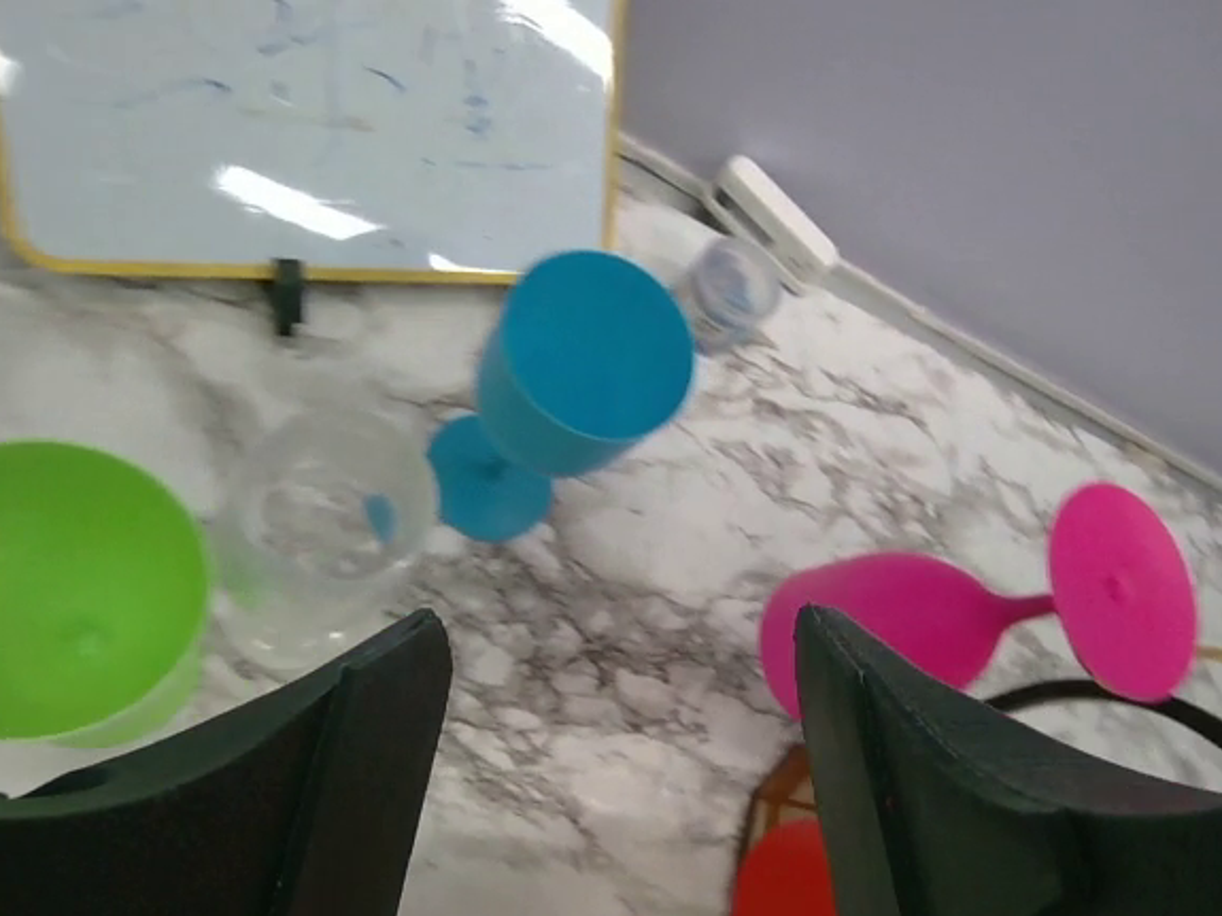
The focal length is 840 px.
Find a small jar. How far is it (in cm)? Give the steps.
Position in the image: (730, 287)
Endpoints: (690, 267), (758, 325)
Size in the image = √((758 - 690)² + (325 - 267)²) = 89 px
Real size ≈ 5.6 cm
Distance from the camera = focal length · real size / size in the image = 840 · 5.6 / 89 = 52.9 cm
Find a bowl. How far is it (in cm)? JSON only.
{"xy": [88, 553], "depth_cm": 26.1}
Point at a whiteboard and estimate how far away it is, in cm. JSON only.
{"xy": [362, 139], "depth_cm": 41.6}
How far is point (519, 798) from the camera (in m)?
0.429
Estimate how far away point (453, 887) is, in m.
0.403
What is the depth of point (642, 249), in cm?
56.4
